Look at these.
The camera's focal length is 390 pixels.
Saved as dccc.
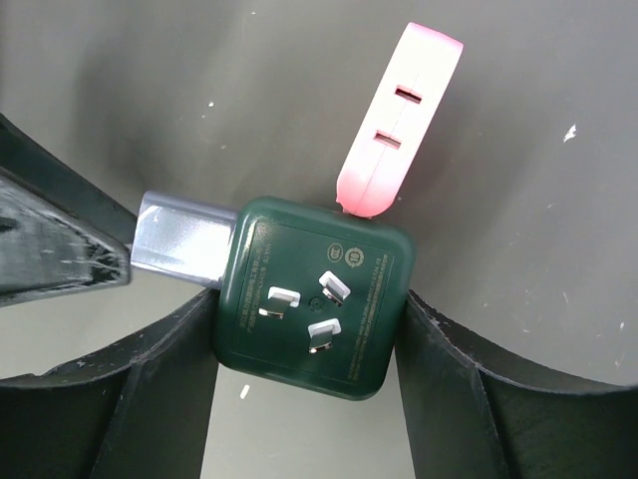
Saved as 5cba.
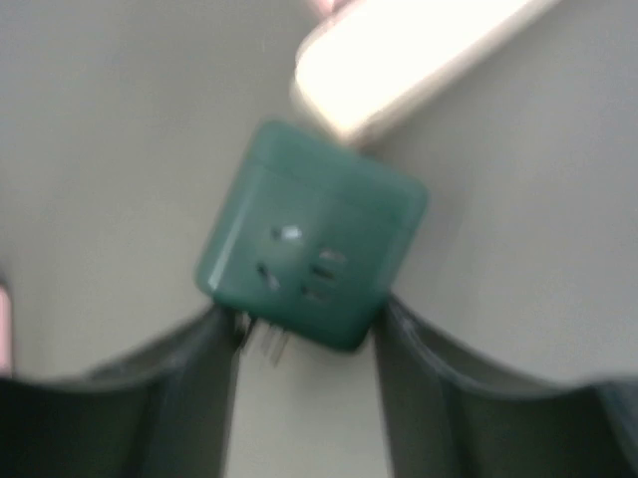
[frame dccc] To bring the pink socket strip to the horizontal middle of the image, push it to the left.
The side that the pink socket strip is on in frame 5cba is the left.
